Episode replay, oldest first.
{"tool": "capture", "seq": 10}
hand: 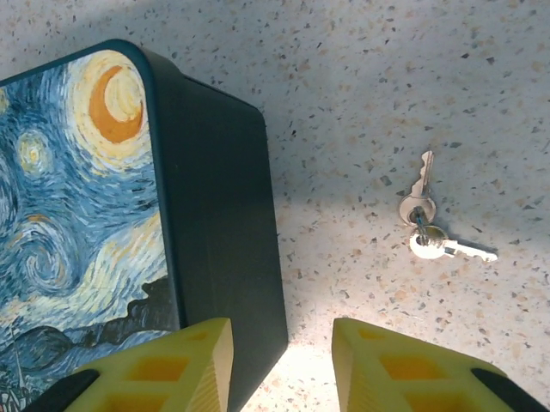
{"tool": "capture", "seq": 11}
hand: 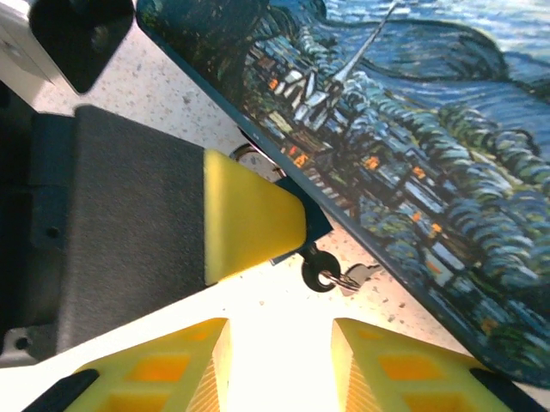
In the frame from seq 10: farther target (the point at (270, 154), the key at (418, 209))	the point at (270, 154)
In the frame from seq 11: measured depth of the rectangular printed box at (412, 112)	2.8 in
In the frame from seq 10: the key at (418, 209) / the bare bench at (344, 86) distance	2.3 in
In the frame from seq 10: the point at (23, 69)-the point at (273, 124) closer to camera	the point at (273, 124)
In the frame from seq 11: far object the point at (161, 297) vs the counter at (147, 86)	the counter at (147, 86)
